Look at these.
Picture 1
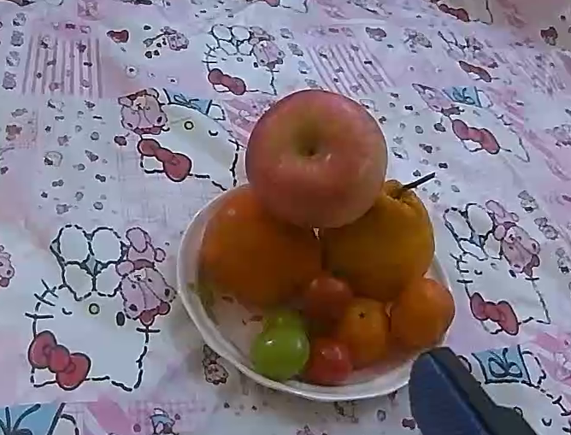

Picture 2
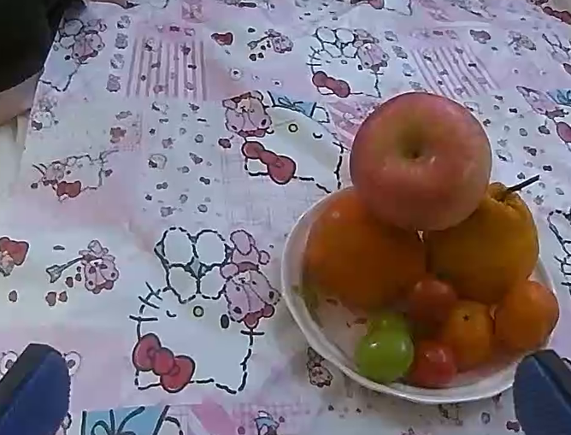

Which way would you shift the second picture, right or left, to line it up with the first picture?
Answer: left
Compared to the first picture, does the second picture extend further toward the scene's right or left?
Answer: left
